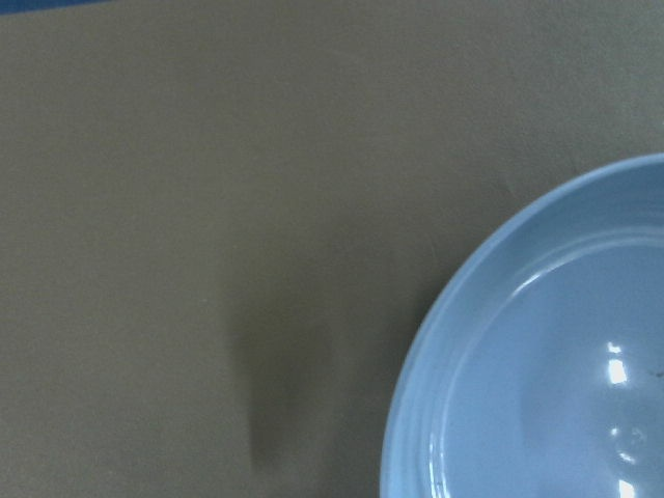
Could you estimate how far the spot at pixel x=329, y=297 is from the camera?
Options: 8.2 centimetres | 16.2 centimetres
16.2 centimetres
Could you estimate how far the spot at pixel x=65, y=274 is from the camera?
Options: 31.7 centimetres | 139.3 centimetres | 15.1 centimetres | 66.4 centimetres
15.1 centimetres
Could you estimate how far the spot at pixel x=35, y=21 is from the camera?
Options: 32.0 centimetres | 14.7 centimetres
14.7 centimetres
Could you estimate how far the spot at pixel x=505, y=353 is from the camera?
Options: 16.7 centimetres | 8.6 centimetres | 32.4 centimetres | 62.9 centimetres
16.7 centimetres
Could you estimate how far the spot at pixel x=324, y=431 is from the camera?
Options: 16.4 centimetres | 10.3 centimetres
16.4 centimetres
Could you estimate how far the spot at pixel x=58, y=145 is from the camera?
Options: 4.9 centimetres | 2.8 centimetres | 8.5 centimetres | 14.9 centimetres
14.9 centimetres
